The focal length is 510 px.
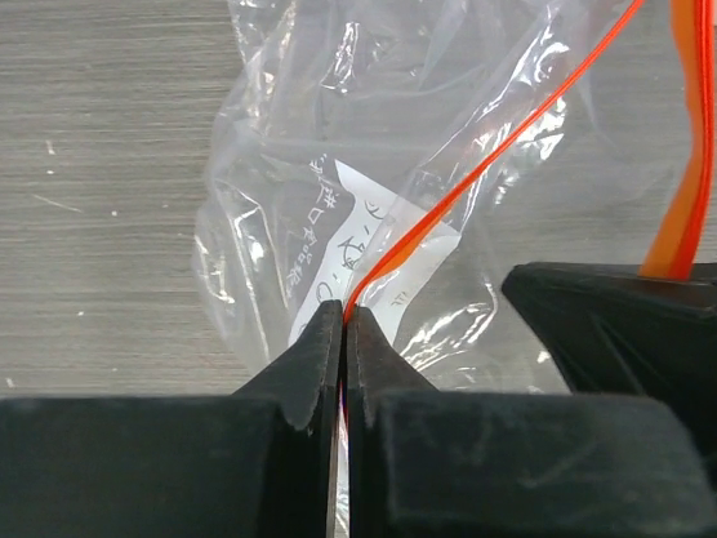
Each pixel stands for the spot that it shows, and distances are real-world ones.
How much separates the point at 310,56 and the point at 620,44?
0.21 meters

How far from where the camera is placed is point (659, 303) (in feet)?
0.43

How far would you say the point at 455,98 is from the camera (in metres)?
0.34

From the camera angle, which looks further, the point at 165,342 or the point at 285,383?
the point at 165,342

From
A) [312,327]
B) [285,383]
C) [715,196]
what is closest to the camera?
[285,383]

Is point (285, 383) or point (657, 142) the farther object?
point (657, 142)

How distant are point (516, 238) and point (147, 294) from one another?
0.829 ft

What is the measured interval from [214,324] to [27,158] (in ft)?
0.59

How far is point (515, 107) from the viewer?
339 millimetres

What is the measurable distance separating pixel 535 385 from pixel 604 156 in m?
0.16

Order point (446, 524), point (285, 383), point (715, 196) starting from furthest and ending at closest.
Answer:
point (715, 196) → point (285, 383) → point (446, 524)

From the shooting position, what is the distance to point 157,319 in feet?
1.12

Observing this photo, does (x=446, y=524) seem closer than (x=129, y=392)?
Yes

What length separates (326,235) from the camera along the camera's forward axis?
0.34m

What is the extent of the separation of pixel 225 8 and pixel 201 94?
6.4 cm

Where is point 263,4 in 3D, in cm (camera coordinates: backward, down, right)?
(-34.6, -18.5, -6.6)

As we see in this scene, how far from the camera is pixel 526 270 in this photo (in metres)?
0.18

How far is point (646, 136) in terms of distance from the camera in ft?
1.11

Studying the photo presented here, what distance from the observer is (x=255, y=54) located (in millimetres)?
345

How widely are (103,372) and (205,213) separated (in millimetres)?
130

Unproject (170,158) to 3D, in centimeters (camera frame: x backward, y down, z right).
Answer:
(-34.5, -7.7, -13.0)

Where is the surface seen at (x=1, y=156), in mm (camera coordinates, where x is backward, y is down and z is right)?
(-348, -80, -253)

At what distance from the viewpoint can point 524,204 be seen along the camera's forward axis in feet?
1.11
